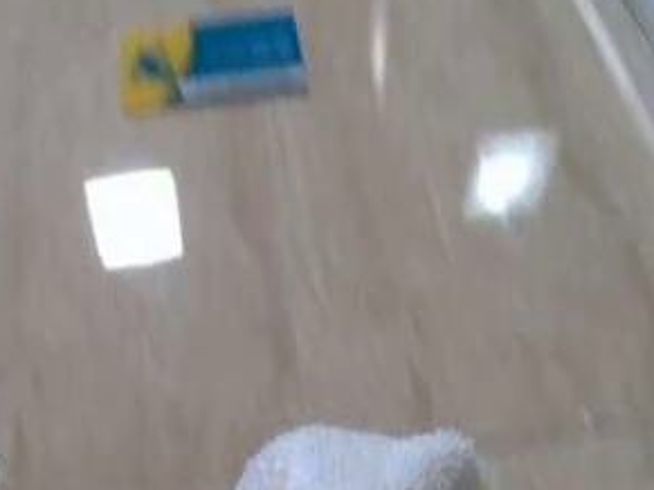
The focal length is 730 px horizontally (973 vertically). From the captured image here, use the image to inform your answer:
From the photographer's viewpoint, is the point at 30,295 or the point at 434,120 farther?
the point at 434,120

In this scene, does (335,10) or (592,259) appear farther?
(335,10)

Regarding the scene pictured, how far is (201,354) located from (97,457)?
7.2 cm

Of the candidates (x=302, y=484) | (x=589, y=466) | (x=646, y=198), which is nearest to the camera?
(x=302, y=484)

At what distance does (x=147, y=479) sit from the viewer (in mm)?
360

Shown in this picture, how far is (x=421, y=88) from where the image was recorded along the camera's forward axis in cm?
52.2

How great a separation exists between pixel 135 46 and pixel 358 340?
24.3 centimetres

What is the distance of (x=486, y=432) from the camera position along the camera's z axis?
38.9cm

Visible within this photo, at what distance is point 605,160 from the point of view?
0.490 metres

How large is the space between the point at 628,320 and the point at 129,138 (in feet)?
1.043

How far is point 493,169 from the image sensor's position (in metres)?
0.484

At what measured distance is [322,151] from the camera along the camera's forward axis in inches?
19.27

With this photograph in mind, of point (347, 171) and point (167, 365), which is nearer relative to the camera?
point (167, 365)

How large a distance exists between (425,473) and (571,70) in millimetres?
395

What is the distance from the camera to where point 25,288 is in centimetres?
42.2

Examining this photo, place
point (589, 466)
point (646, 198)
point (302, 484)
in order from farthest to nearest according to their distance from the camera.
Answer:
point (646, 198), point (589, 466), point (302, 484)

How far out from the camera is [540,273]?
444 millimetres

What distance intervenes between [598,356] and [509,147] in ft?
0.411

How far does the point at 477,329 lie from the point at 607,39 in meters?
0.219

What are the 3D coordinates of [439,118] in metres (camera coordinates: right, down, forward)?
(0.072, -0.062, 0.508)

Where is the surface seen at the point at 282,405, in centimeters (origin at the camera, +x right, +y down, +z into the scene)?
(-2.5, 6.4, 38.8)

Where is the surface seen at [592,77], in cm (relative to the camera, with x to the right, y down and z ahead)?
(17.5, -8.2, 52.9)

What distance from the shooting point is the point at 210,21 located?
549mm
